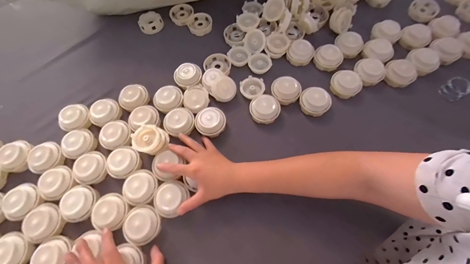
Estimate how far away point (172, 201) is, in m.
0.378
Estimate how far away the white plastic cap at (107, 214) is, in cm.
38.4
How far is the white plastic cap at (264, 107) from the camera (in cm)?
45.8
